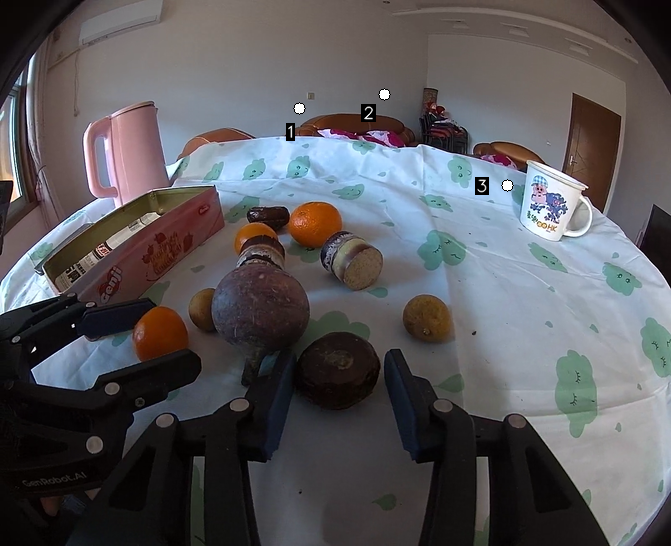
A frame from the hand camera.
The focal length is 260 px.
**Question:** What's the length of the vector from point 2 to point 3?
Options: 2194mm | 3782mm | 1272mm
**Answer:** 3782mm

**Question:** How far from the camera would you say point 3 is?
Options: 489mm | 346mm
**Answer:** 346mm

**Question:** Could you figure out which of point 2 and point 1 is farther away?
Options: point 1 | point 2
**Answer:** point 2

